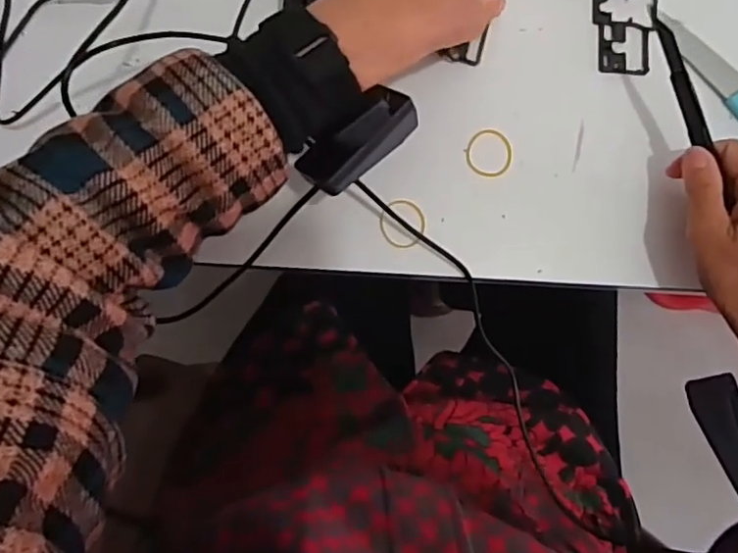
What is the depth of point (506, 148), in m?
0.408
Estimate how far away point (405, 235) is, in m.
0.399
